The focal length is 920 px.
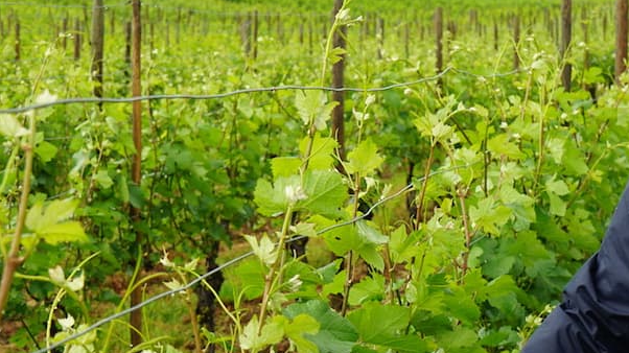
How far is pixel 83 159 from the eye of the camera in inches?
46.8

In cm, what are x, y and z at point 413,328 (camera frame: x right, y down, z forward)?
(20, 31, 186)

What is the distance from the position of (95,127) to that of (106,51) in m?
6.68

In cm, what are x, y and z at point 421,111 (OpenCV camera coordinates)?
(68, -41, 581)

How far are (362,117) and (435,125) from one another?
0.21m

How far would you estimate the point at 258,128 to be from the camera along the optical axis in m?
5.82

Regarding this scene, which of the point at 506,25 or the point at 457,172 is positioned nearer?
the point at 457,172

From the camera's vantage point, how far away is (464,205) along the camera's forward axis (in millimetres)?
2502

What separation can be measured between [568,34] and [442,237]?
3.83 metres

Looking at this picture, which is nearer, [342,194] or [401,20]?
[342,194]

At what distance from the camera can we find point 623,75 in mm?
5798

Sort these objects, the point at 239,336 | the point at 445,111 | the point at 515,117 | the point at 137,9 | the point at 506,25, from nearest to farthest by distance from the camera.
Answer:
the point at 239,336 → the point at 445,111 → the point at 515,117 → the point at 137,9 → the point at 506,25

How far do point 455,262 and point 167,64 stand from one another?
803 centimetres

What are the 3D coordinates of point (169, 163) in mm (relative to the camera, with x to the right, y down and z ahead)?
(-712, -63, 4521)

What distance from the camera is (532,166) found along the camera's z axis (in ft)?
10.5

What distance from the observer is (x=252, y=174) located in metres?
5.42

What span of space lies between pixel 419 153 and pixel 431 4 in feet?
118

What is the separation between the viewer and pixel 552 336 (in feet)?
5.54

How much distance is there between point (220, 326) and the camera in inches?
229

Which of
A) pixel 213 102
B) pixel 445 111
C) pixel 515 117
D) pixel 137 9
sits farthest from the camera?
pixel 213 102

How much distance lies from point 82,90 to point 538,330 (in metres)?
4.10

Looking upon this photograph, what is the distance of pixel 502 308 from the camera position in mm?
2512

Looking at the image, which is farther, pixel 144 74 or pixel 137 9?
pixel 144 74
